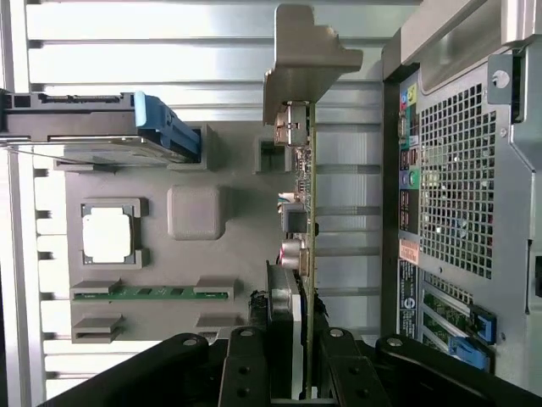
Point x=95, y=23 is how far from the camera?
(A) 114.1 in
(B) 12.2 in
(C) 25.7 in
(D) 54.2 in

B

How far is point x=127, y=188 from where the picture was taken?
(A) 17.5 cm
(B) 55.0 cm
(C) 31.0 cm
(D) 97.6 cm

C

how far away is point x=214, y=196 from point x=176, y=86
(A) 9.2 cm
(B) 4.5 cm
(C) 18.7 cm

C

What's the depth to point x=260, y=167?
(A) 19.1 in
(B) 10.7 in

B

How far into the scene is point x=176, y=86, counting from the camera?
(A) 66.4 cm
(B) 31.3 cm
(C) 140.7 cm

B

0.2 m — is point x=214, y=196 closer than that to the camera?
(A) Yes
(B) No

A

